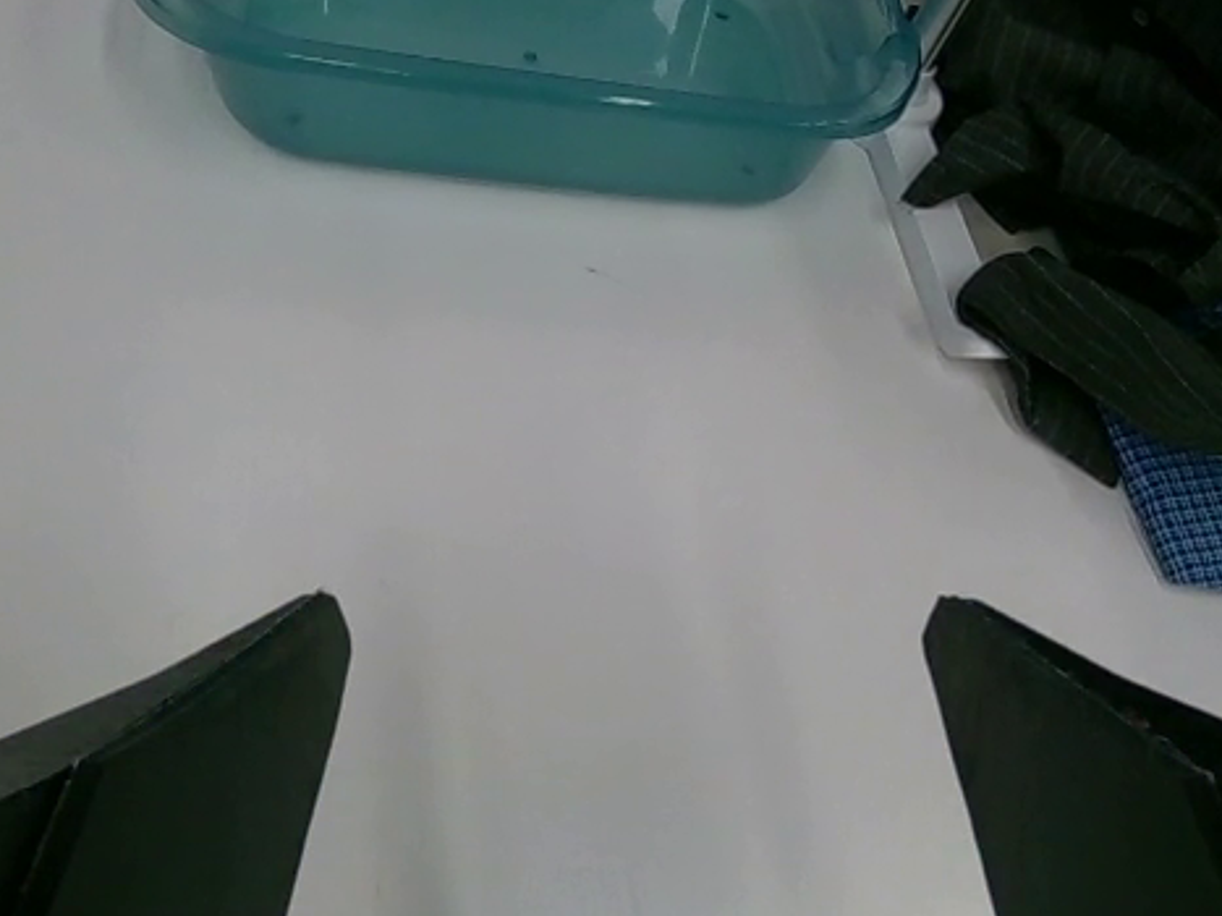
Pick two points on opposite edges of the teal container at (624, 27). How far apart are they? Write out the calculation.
True span ≈ 34.6 cm
Edges: (171, 30), (911, 30)
Span in the image = 911 − 171 = 740 px
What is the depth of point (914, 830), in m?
0.394
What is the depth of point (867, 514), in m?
0.461
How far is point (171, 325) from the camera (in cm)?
42.6
